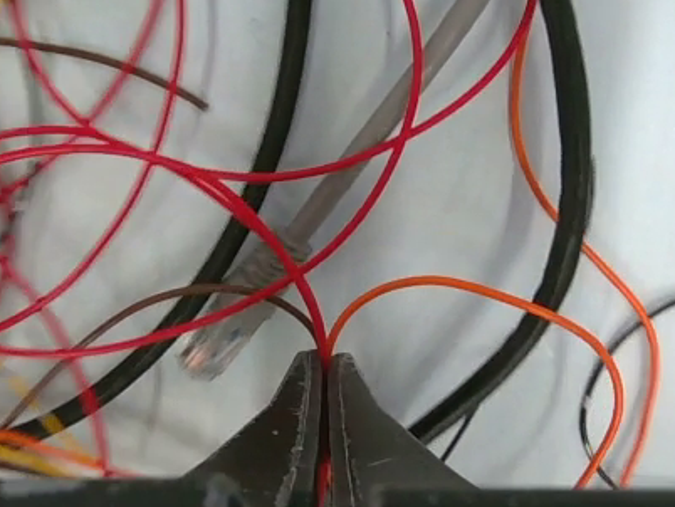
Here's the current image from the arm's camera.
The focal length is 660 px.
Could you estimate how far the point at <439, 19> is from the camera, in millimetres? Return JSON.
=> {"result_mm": 155}
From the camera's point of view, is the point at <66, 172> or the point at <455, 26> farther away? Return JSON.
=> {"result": "point at <66, 172>"}
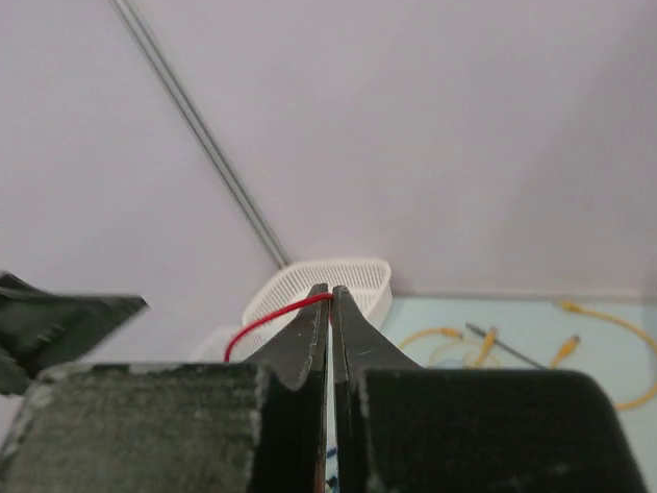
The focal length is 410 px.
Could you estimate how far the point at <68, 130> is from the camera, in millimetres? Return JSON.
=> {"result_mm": 720}
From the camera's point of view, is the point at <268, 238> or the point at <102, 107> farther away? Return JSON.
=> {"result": "point at <268, 238>"}
